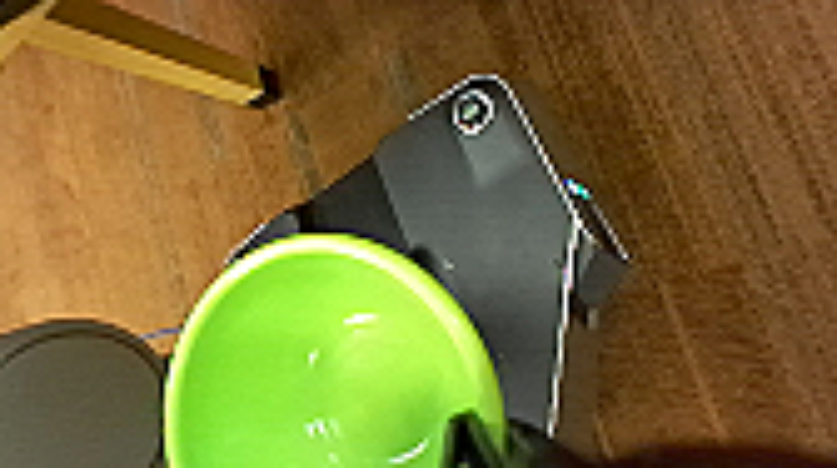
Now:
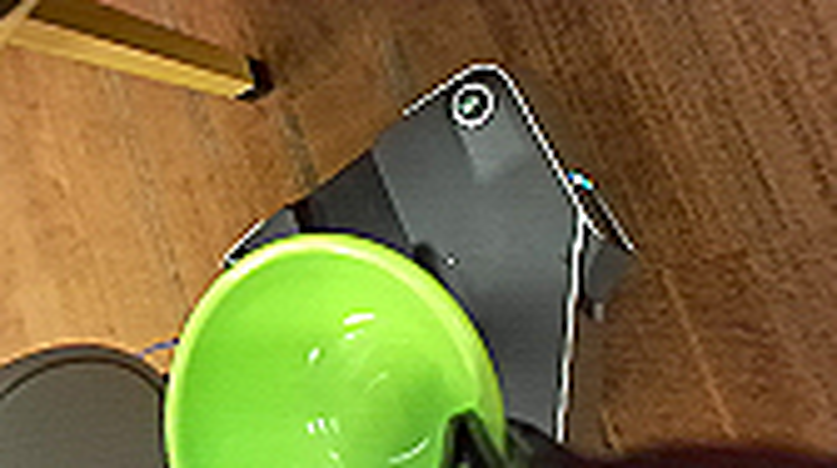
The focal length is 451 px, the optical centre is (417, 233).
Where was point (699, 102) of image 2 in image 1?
[698, 117]
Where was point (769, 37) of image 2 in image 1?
[764, 56]
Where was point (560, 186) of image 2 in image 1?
[555, 192]
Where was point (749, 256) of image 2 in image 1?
[745, 271]
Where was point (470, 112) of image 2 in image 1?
[471, 119]
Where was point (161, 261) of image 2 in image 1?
[166, 264]
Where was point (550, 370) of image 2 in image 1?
[542, 375]
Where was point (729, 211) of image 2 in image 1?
[725, 226]
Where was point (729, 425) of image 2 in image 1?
[725, 441]
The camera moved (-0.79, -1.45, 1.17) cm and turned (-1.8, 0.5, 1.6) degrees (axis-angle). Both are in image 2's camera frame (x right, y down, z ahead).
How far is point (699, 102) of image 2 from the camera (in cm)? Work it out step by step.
Same point in image 1: (698, 117)
Lens distortion: small
With the camera's turn undone = (698, 117) rotated by (1.8, -0.5, -1.6) degrees = (691, 95)
Parallax in x = 691 - 699 = -8 px, too small to triangulate
Estimated depth ≈ 71.6 cm
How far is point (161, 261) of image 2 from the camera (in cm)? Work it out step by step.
Same point in image 1: (166, 264)
Lens distortion: small
With the camera's turn undone = (166, 264) rotated by (1.8, -0.5, -1.6) degrees = (162, 257)
Parallax in y = 257 - 261 = -4 px, too small to triangulate
Estimated depth ≈ 140.8 cm
